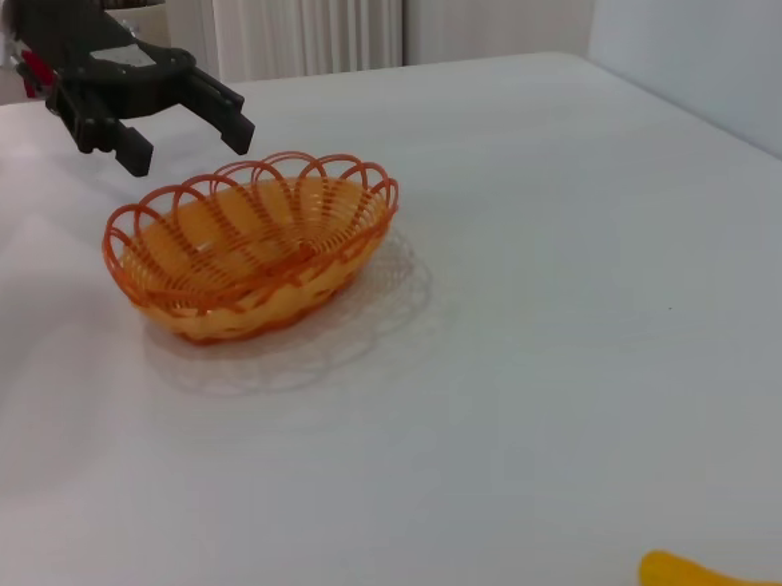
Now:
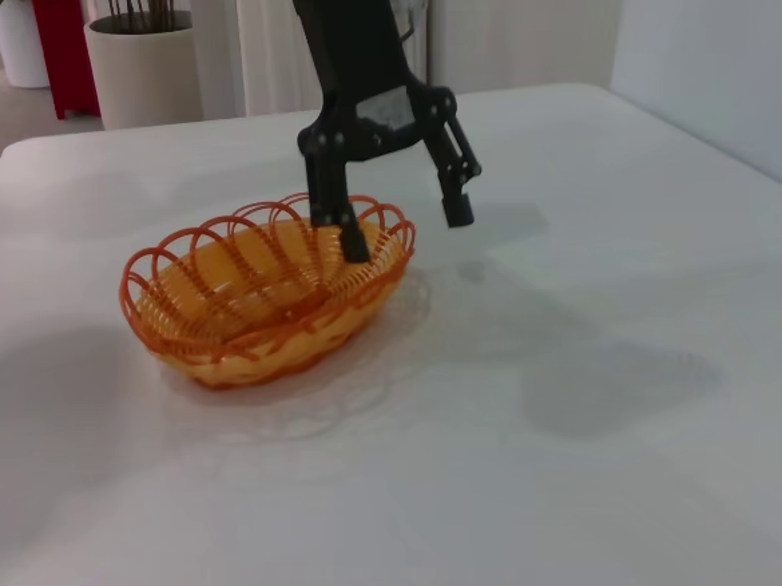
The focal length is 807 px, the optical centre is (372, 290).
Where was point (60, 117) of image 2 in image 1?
[30, 95]
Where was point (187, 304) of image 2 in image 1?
[170, 262]
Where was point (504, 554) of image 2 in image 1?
[491, 495]
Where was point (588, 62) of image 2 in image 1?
[566, 33]
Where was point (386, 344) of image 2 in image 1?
[371, 300]
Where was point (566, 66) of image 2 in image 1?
[543, 38]
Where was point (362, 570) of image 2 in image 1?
[351, 512]
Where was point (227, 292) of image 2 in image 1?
[211, 250]
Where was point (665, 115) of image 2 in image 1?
[642, 84]
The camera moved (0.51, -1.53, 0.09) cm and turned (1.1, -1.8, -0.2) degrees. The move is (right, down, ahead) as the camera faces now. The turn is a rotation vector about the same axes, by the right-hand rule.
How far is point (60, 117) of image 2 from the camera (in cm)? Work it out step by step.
Match in image 1: (30, 95)
Lens distortion: small
With the camera's turn undone = (30, 95) rotated by (-1.1, 1.8, 0.2) degrees = (62, 113)
Parallax in y = 113 - 117 = -4 px, too small to triangulate
Depth by eye ~ 319.2 cm
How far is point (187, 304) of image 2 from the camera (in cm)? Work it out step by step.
Match in image 1: (170, 262)
Lens distortion: small
With the camera's turn undone = (170, 262) rotated by (-1.1, 1.8, 0.2) degrees = (197, 277)
Parallax in y = 277 - 304 = -27 px
Pixels from centre = 277 - 290 = -13 px
Depth = (focal length * move down - pixels from centre * move ahead) / parallax = (807 * (-1.53) - (-13) * 0.09) / (-27) = (-1234.71 - (-1.17)) / (-27) = -1233.54 / (-27) = 45.7 cm
